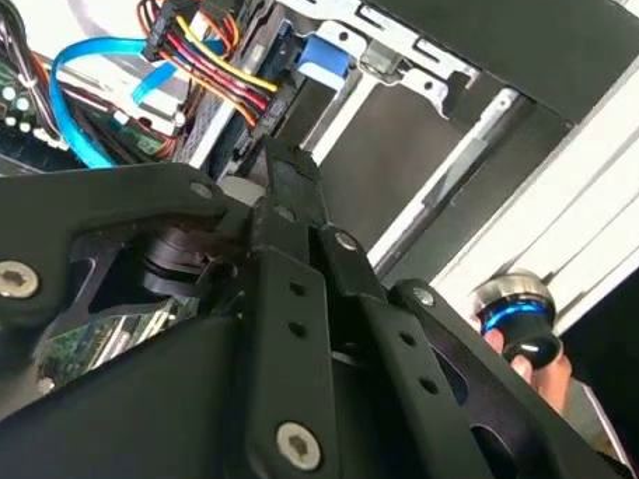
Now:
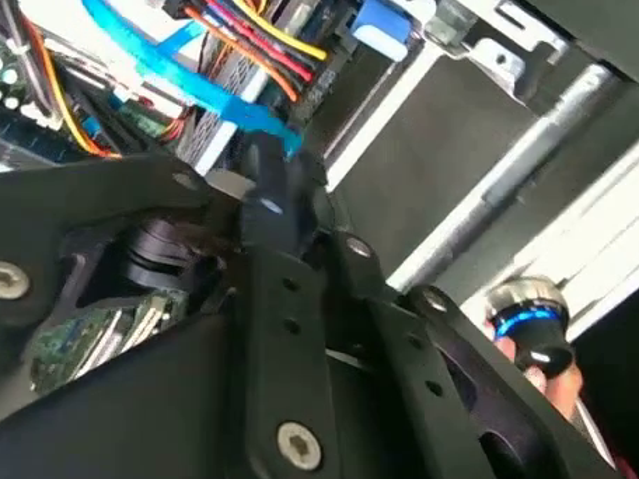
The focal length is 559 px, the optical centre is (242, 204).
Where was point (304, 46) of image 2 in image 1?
[260, 81]
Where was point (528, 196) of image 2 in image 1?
[459, 200]
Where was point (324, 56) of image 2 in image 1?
[275, 89]
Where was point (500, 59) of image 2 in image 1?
[428, 85]
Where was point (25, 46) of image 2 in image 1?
[33, 81]
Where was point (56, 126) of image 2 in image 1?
[65, 147]
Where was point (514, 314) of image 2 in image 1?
[502, 308]
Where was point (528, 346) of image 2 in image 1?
[515, 338]
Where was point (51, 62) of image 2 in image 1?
[57, 92]
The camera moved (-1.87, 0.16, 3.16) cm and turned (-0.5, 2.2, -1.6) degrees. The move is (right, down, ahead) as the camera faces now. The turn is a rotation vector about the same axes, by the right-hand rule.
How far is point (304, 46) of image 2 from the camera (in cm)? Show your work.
Match in image 1: (260, 81)
Lens distortion: small
Corrected for the turn = (260, 81) rotated by (0.5, -2.2, 1.6) degrees = (242, 76)
Parallax in x = 242 - 304 = -62 px
Pixels from centre = 242 - 242 = 0 px
Depth = (focal length * move right - pixels from centre * move ahead) / parallax = (559 * (-1.87) - 0 * 3.16) / (-62) = (-1045.33 - 0) / (-62) = -1045.33 / (-62) = 16.9 cm
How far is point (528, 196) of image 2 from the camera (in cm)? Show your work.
Match in image 1: (459, 200)
Lens distortion: small
Corrected for the turn = (459, 200) rotated by (0.5, -2.2, 1.6) degrees = (435, 201)
Parallax in x = 435 - 528 = -93 px
Pixels from centre = 435 - 242 = 193 px
Depth = (focal length * move right - pixels from centre * move ahead) / parallax = (559 * (-1.87) - 193 * 3.16) / (-93) = (-1045.33 - 609.88) / (-93) = -1655.21 / (-93) = 17.8 cm
